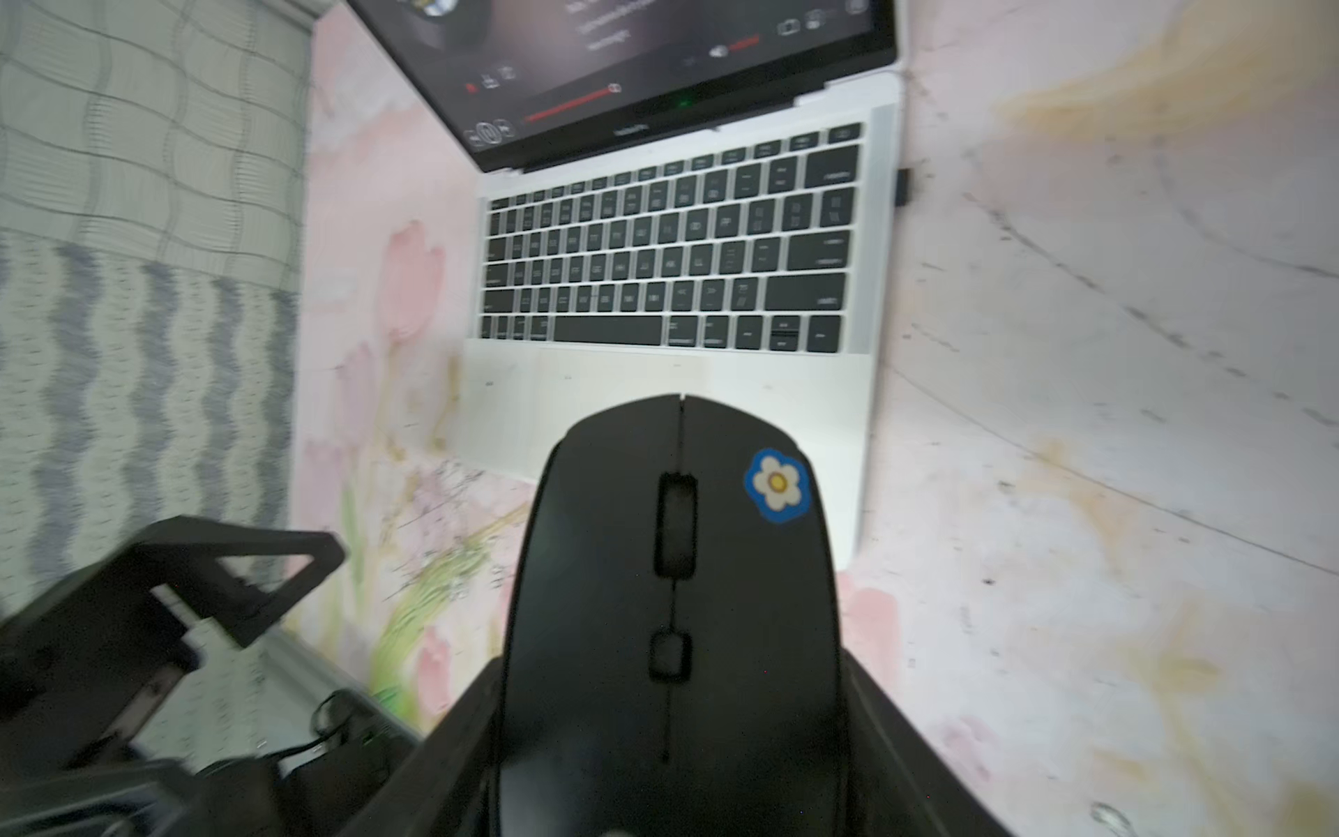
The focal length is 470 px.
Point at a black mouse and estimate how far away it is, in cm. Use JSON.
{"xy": [671, 725], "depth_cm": 7.3}
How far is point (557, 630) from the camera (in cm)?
7.8
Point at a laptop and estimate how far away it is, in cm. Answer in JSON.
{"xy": [681, 137], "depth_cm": 27.0}
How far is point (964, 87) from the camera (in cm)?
20.2
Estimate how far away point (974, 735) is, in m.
0.19
